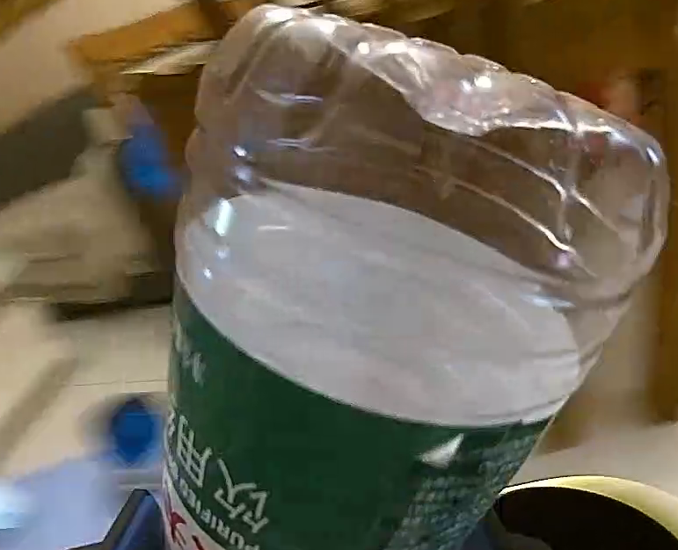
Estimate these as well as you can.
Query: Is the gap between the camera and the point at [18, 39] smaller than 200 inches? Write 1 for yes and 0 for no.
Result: 1
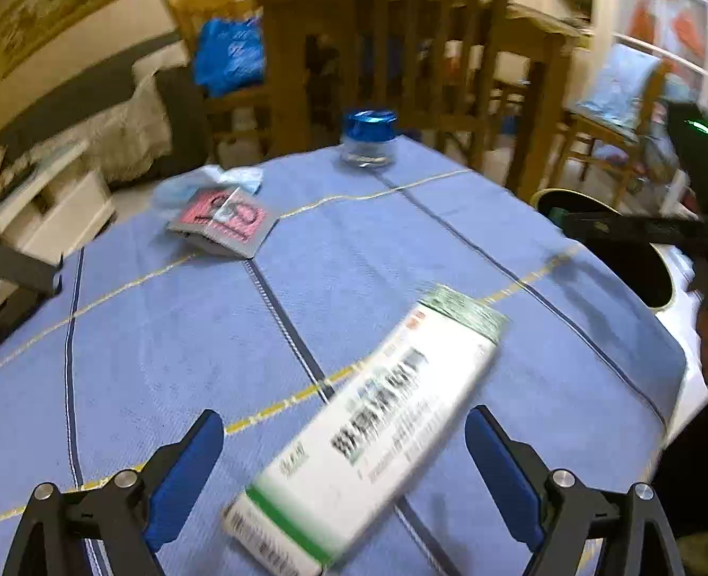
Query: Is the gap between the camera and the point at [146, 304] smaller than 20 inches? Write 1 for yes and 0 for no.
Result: 1
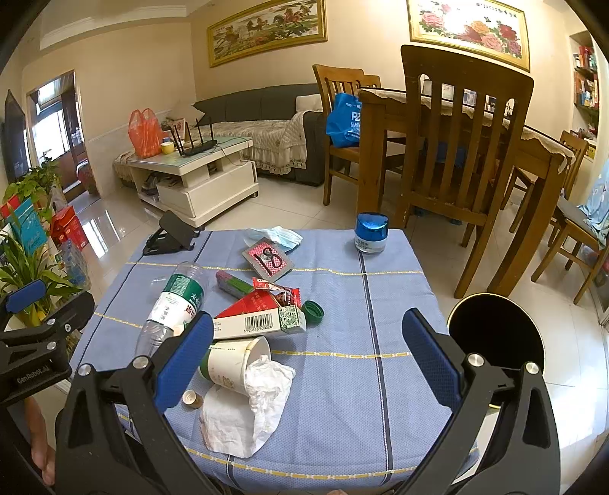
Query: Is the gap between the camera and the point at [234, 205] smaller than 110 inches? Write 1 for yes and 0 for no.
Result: 1
